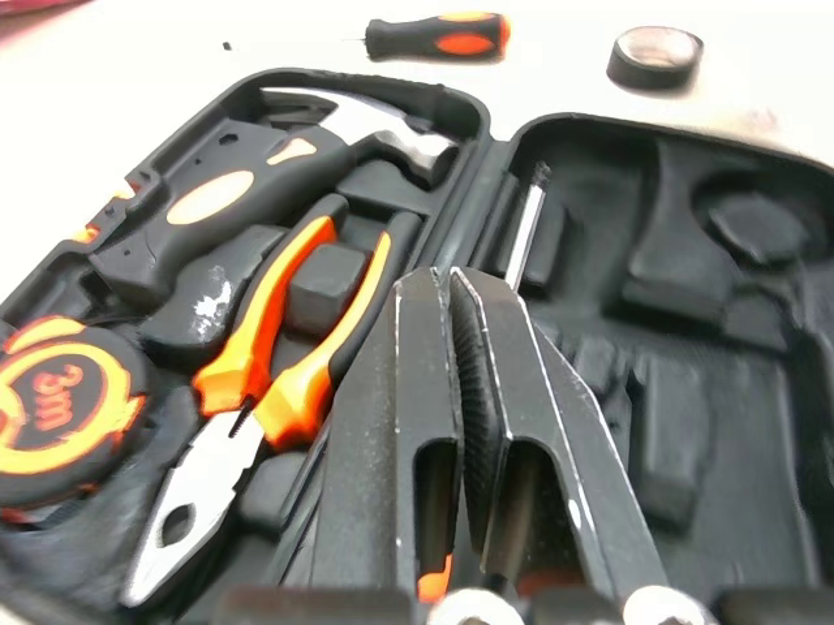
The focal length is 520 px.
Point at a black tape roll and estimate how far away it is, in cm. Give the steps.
Location: (654, 55)
Opposite edges: (610, 55), (697, 62)
Span in pixels = √((697 - 610)² + (62 - 55)²) = 87 px
True span ≈ 4.9 cm
Depth = focal length · true span / span in pixels = 520 · 4.9 / 87 = 29.3 cm
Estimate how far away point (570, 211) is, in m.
0.225
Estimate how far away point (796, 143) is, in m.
0.261
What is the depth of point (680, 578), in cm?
14.3
